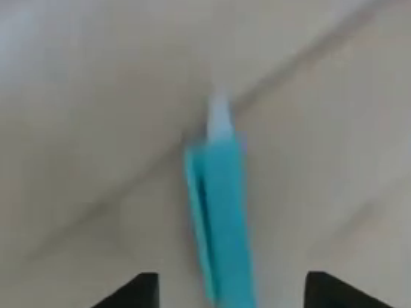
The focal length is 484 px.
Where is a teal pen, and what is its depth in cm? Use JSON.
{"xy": [226, 275], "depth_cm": 11.7}
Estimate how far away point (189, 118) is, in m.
0.108
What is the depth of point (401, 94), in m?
0.117
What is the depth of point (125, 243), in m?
0.113
